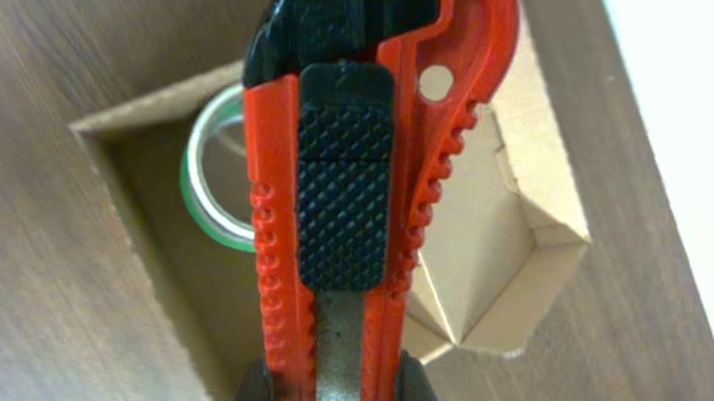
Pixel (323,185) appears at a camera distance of 6.6 centimeters.
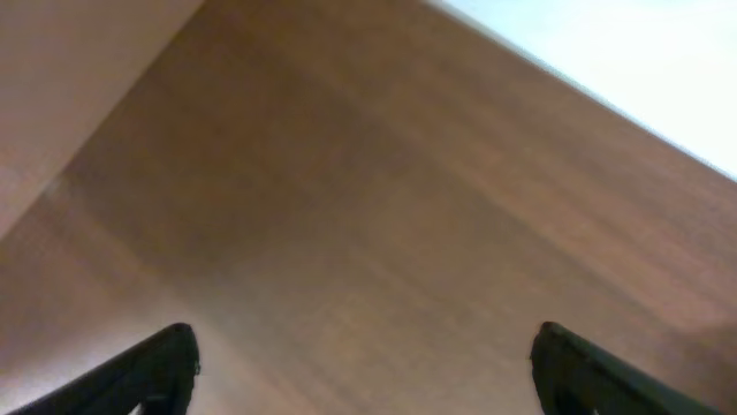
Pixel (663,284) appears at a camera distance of 35.0 centimeters.
